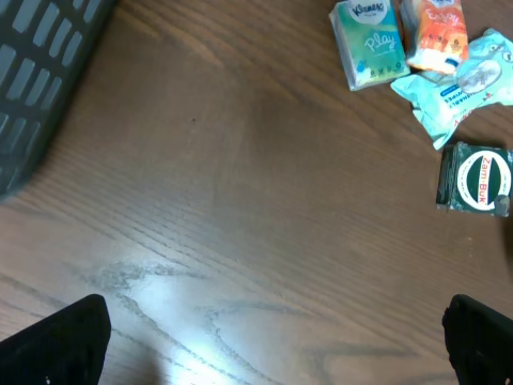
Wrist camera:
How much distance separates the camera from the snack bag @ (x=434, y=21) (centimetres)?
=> 28.8 cm
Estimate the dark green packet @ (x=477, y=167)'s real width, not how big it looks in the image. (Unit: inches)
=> 2.5 in
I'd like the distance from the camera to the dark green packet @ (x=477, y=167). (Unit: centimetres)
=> 32.2 cm
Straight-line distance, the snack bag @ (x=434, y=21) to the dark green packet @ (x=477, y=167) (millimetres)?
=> 136 mm
